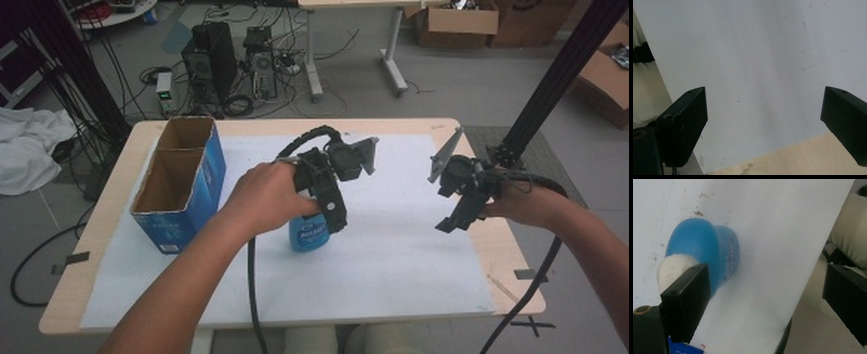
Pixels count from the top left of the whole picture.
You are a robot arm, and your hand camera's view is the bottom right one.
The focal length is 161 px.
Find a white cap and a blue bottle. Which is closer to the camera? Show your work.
White cap: pixel (672, 271), depth ≈ 9.9 cm
Blue bottle: pixel (705, 252), depth ≈ 14.1 cm
Depths: 9.9 < 14.1
Closer to the camera: white cap
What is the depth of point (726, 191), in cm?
28.6
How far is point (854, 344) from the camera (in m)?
1.016
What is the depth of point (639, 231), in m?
0.305
